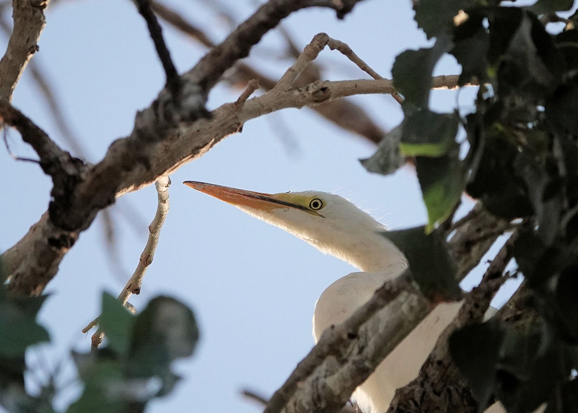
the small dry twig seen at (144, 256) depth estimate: 111.6 centimetres
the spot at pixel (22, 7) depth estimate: 103.8 centimetres
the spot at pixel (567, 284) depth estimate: 59.5 centimetres
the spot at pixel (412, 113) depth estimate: 63.2 centimetres
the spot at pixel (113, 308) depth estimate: 57.3 centimetres
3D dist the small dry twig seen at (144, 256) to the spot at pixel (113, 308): 54.6 centimetres
